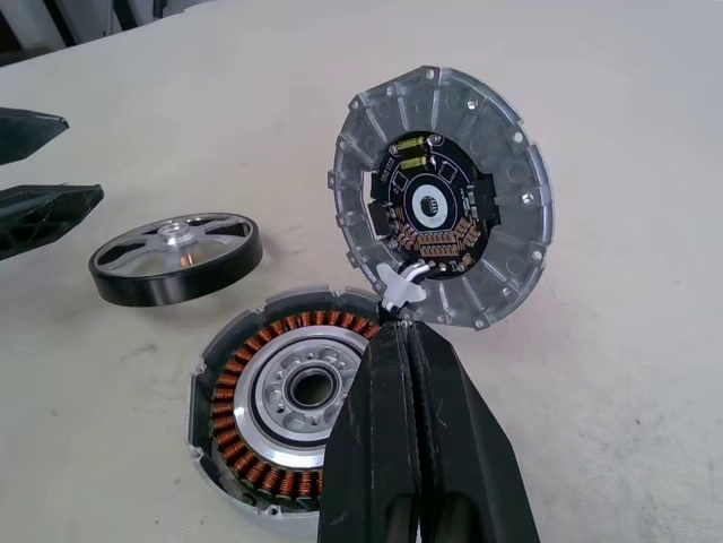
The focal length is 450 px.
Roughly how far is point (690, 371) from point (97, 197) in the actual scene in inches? 10.6 inches.
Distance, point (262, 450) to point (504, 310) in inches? 3.7 inches.
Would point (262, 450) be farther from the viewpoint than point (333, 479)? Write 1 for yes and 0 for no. 1
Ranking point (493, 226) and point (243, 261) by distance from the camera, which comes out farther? Point (243, 261).
